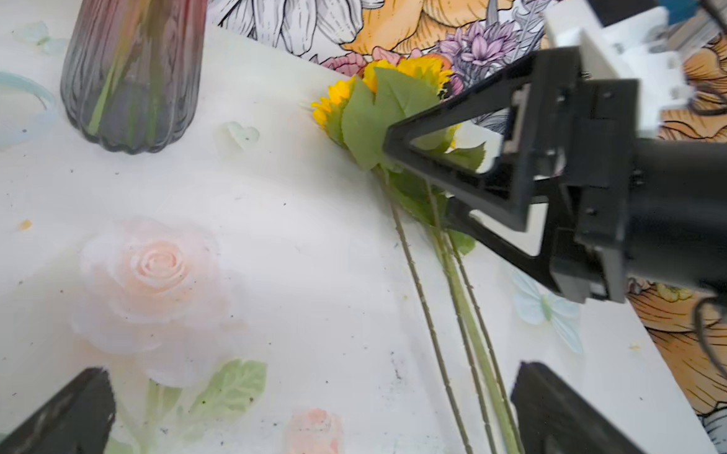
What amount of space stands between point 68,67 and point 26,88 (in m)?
0.06

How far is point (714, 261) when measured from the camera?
0.556ft

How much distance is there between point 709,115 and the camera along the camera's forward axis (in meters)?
0.59

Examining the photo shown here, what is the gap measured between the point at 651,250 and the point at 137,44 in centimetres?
29.2

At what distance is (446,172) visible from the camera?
18.4 cm

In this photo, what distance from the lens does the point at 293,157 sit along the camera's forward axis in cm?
41.4

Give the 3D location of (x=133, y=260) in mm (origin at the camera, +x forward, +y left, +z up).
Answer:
(276, 158, -21)

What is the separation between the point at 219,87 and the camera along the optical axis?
414 mm

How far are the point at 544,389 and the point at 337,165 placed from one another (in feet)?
1.19

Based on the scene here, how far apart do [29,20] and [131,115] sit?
0.575ft

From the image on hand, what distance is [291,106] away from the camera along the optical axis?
0.46 metres

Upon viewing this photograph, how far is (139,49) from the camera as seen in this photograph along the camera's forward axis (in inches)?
9.81

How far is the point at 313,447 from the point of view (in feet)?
0.93

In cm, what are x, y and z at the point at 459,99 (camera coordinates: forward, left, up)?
(18.7, -4.2, 5.5)

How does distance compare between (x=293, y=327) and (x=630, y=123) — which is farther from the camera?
(x=293, y=327)

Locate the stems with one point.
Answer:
(458,307)

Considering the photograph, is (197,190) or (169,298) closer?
(169,298)

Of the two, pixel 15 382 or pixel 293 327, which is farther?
pixel 293 327
